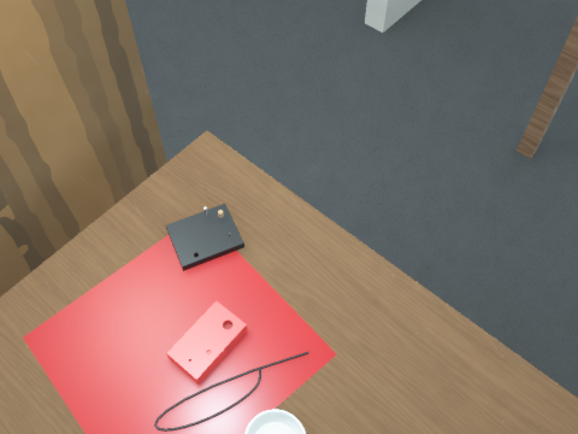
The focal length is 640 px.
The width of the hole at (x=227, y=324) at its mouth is 1.6 cm.
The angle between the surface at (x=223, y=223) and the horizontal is 1 degree.
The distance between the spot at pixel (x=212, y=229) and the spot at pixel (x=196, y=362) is 23.6 cm.
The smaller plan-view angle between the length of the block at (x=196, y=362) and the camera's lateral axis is 51 degrees.
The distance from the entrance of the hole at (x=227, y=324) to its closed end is 1.4 cm.
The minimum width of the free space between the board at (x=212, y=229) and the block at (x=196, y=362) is 8.3 cm.
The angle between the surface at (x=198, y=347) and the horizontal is 0 degrees.
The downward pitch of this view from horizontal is 57 degrees.
